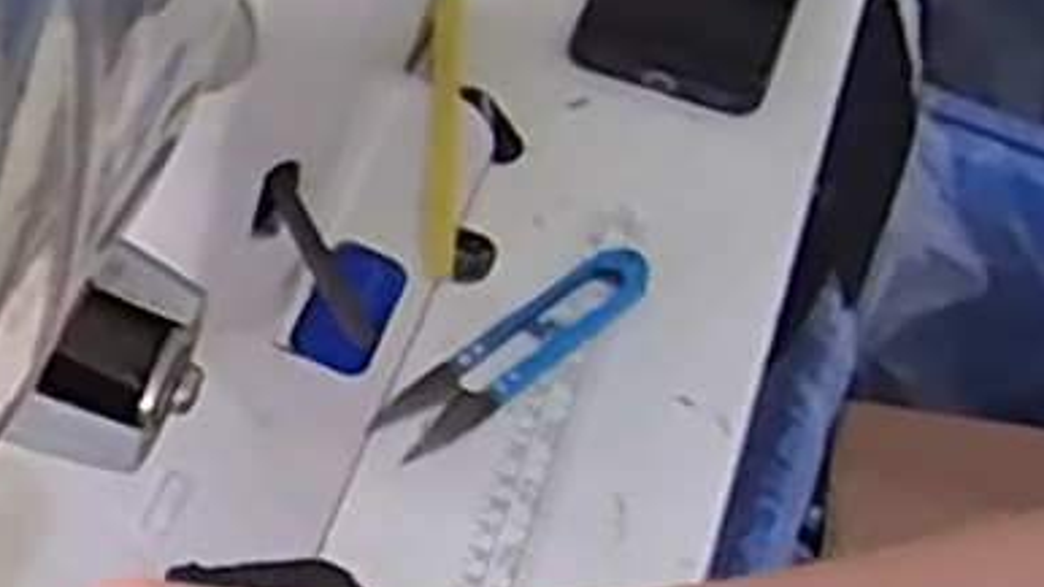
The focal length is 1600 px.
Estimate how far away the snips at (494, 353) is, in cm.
53.3
